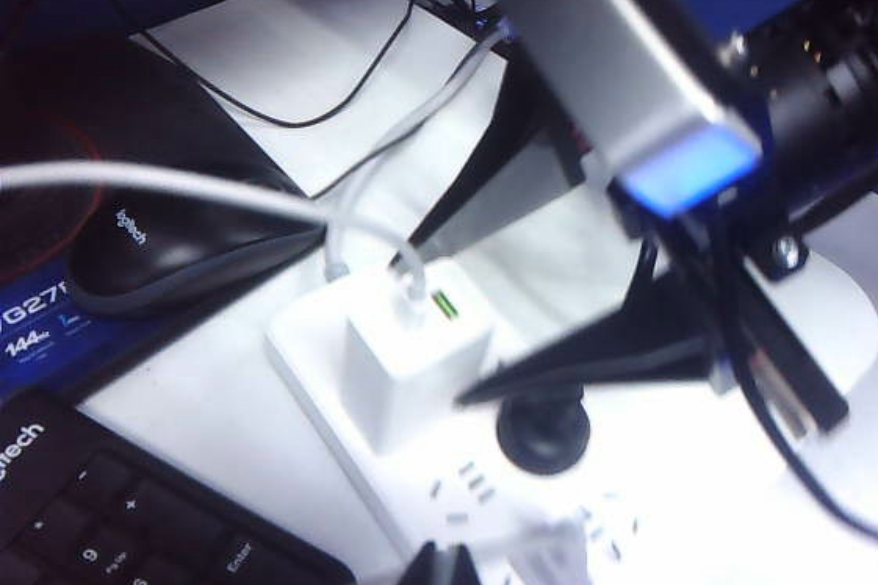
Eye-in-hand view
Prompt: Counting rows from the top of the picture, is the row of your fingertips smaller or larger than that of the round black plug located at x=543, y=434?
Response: Larger

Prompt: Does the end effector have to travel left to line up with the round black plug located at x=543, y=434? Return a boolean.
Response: False

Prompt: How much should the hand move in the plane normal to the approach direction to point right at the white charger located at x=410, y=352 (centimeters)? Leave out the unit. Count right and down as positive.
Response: -2.7, 6.2

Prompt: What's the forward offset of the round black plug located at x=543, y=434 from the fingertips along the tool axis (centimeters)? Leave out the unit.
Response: 14.8

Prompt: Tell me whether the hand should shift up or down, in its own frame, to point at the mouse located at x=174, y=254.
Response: down

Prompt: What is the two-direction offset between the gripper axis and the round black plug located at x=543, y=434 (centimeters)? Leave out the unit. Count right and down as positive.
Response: 2.0, 11.4

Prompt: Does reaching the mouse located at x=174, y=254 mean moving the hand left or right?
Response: left

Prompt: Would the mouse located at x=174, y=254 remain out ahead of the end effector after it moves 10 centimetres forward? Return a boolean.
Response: True

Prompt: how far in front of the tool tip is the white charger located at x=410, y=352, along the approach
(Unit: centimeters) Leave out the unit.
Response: 13.0

